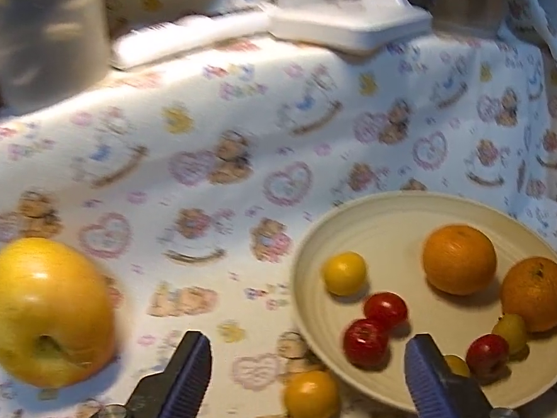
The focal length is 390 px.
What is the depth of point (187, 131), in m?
0.22
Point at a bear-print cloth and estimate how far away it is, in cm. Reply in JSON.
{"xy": [189, 175], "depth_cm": 23.7}
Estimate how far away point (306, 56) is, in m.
0.23
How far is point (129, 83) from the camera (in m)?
0.20
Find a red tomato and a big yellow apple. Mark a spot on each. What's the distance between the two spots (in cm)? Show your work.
Red tomato: pixel (364, 342), depth ≈ 20.2 cm
Big yellow apple: pixel (46, 314), depth ≈ 16.5 cm
Offset across the image ≈ 16.7 cm
Depth offset = 20.2 − 16.5 = 3.7 cm
Straight-line distance = √(offset across the image² + depth offset²) = √(16.7² + 3.7²) = 17.1 cm
